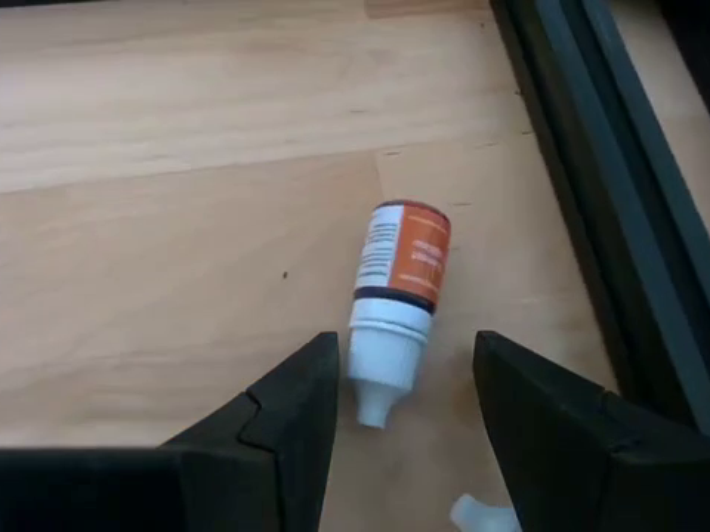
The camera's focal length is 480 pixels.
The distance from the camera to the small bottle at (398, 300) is 10cm.
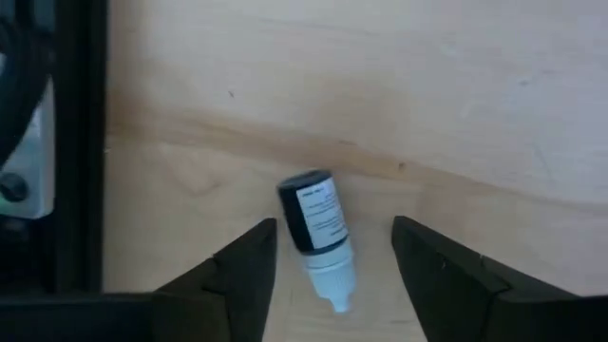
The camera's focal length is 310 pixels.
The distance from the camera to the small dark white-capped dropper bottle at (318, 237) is 9cm.
